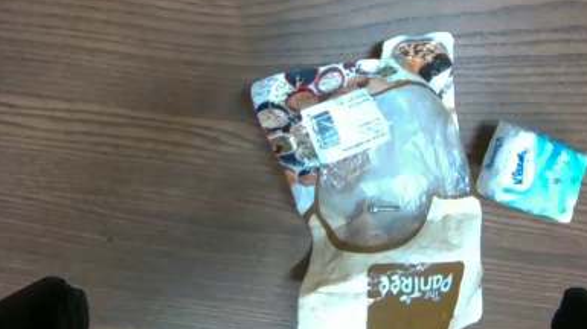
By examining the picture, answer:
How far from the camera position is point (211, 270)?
1.238 feet

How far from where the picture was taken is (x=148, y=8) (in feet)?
1.161

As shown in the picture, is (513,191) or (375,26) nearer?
(513,191)

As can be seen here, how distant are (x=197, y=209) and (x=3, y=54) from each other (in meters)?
0.178

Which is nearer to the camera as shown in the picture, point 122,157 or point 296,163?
point 296,163

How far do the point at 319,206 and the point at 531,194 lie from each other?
14.4 centimetres

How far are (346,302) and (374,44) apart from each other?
181 millimetres

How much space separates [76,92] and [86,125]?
25mm

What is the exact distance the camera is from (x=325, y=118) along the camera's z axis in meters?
0.312

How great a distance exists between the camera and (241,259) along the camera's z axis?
37.6cm

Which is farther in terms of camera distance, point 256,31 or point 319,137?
point 256,31

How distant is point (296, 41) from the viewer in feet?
1.170

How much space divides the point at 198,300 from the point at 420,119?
0.210 metres

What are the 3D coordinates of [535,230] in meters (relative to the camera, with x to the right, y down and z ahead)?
(0.186, 0.051, 0.374)

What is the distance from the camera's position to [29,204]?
37.2cm

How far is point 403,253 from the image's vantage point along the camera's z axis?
332 millimetres

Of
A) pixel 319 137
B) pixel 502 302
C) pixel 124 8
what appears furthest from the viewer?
pixel 502 302

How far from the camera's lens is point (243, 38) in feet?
1.170

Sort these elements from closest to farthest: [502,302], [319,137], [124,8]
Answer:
[319,137]
[124,8]
[502,302]

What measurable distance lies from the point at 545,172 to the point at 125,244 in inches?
11.91

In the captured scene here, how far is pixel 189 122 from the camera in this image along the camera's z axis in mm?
364

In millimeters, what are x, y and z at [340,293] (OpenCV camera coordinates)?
(31, 83, 325)

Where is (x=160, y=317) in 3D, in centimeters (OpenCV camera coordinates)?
(-9.9, 11.4, 38.2)
